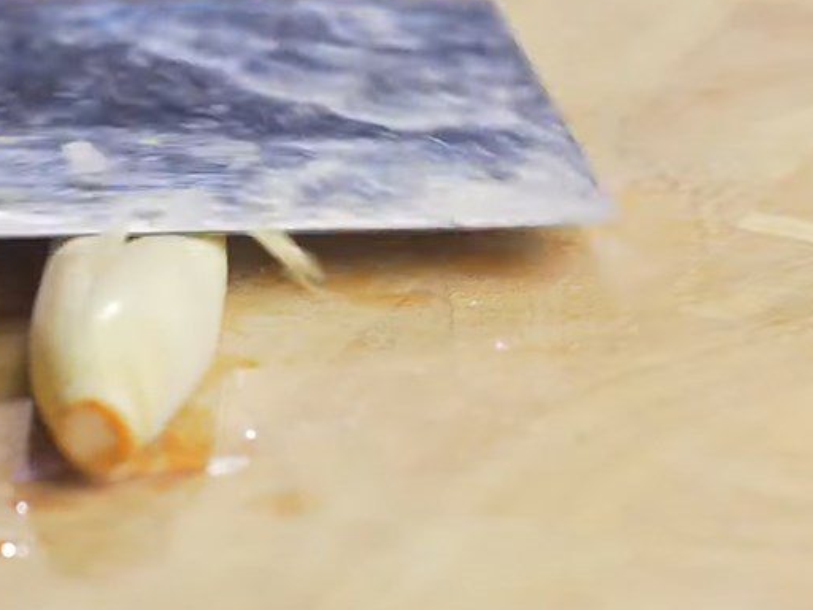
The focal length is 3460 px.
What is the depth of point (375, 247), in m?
0.31
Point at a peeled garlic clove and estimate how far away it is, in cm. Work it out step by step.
Pixel: (124, 340)
Edges: (67, 455), (172, 235)
Span in the image = sqrt((172 - 67)**2 + (455 - 235)**2) = 244 px
True span ~ 2.0 cm
Depth = focal length * true span / span in the image = 3460 * 2.0 / 244 = 28.4 cm
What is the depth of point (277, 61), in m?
0.32
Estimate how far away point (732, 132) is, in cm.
32.8
